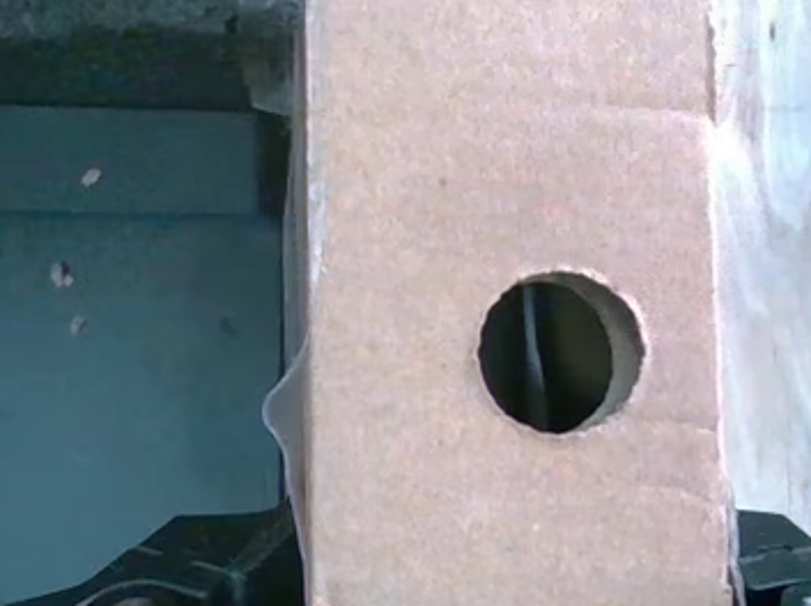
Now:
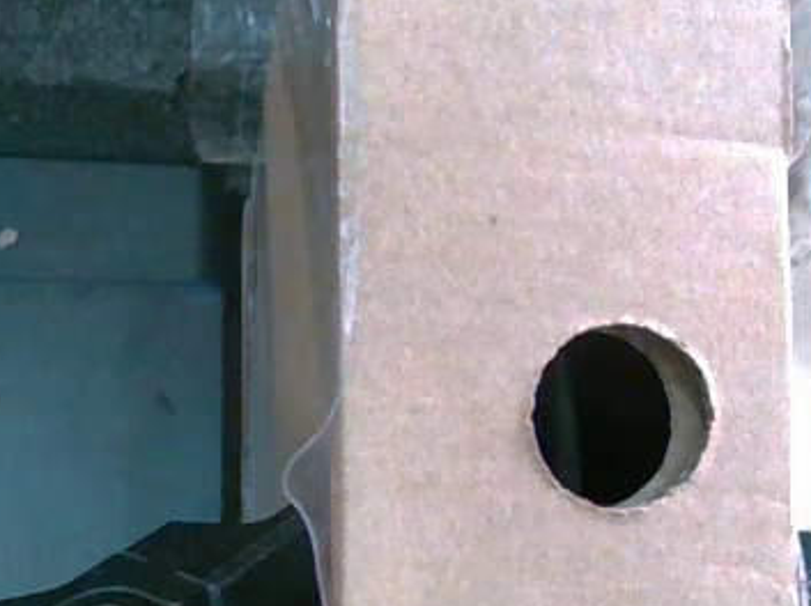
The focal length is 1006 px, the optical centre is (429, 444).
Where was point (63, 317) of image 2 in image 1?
[141, 251]
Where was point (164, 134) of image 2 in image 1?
[222, 78]
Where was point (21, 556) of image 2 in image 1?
[104, 462]
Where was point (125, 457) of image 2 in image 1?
[194, 376]
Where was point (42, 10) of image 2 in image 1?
out of view
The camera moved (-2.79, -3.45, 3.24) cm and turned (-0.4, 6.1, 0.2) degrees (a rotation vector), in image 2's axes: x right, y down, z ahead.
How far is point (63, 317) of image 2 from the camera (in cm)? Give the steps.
Match in image 1: (141, 251)
Lens distortion: small
Corrected for the turn = (141, 251) rotated by (0.4, -6.1, -0.2) degrees = (20, 238)
Shift in y = 238 − 317 = -79 px
Pixels from centre = 238 − 444 = -206 px
Depth = (focal length × move down − pixels from centre × move ahead) ÷ shift = (1006 × (-3.45) − (-206) × 3.24) ÷ (-79) = (-3470.7 − (-667.44)) ÷ (-79) = -2803.26 ÷ (-79) = 35.5 cm
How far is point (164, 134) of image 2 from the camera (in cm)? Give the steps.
Match in image 1: (222, 78)
Lens distortion: small
Corrected for the turn = (222, 78) rotated by (0.4, -6.1, -0.2) degrees = (105, 60)
Shift in y = 60 − 134 = -74 px
Pixels from centre = 60 − 444 = -384 px
Depth = (focal length × move down − pixels from centre × move ahead) ÷ shift = (1006 × (-3.45) − (-384) × 3.24) ÷ (-74) = (-3470.7 − (-1244.16)) ÷ (-74) = -2226.54 ÷ (-74) = 30.1 cm
